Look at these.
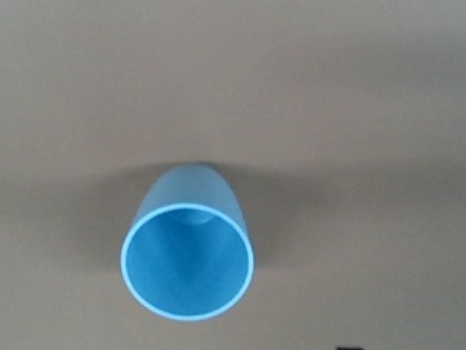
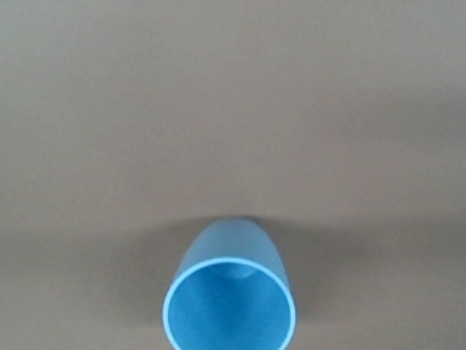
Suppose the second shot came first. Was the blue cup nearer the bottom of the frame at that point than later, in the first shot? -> yes
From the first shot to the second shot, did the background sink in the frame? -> yes
